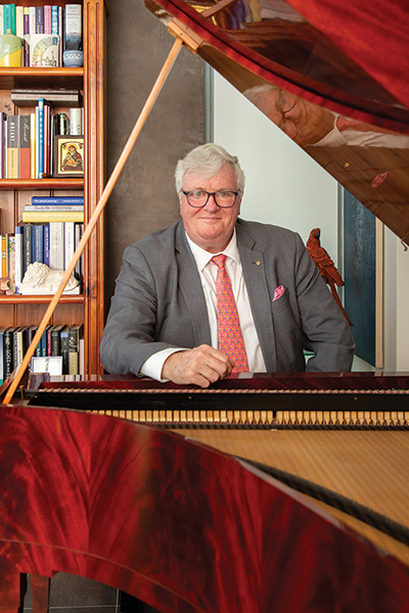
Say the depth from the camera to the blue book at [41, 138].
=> The depth is 2208 millimeters.
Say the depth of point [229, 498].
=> The depth is 1104 millimeters.
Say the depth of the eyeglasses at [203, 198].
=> The depth is 1810 millimeters.
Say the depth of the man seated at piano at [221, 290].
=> The depth is 1808 millimeters.
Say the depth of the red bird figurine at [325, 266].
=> The depth is 2224 millimeters.
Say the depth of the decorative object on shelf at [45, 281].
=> The depth is 2202 millimeters.
